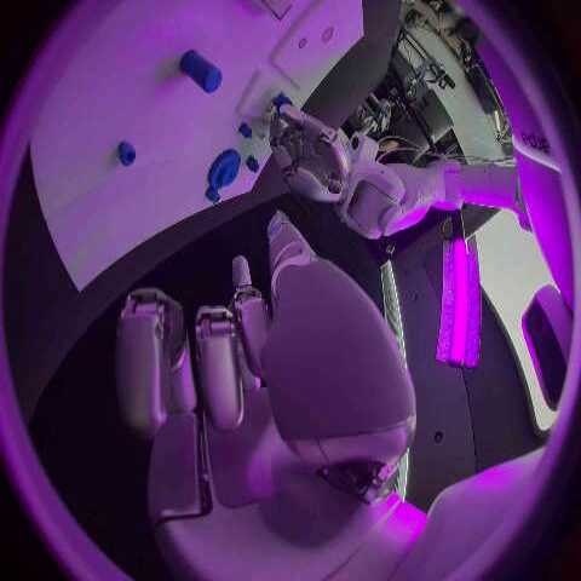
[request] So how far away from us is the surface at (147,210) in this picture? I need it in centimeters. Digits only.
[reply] 15.2
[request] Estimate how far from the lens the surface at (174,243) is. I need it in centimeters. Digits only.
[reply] 27.7
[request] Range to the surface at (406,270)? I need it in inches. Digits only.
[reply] 77.0
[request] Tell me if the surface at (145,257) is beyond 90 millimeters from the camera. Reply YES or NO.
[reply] YES
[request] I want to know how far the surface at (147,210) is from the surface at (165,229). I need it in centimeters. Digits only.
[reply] 7.2
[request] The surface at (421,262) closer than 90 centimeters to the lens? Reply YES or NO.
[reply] NO
